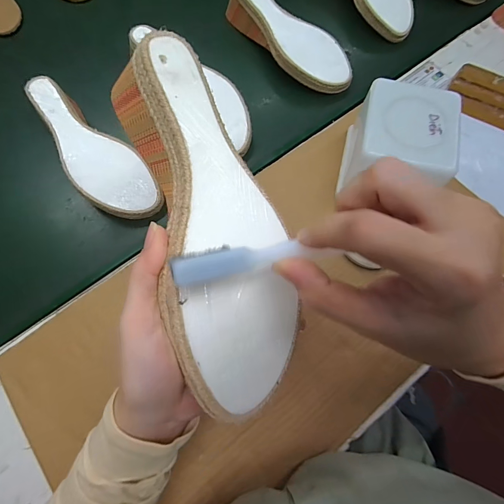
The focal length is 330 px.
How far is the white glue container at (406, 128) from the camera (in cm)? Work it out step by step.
Opposite edges: (347, 134), (459, 134)
Physical size ≈ 13.1 cm
Size in pixels = 459 - 347 = 112 px
Depth = focal length × physical size / size in pixels = 330 × 13.1 / 112 = 38.6 cm
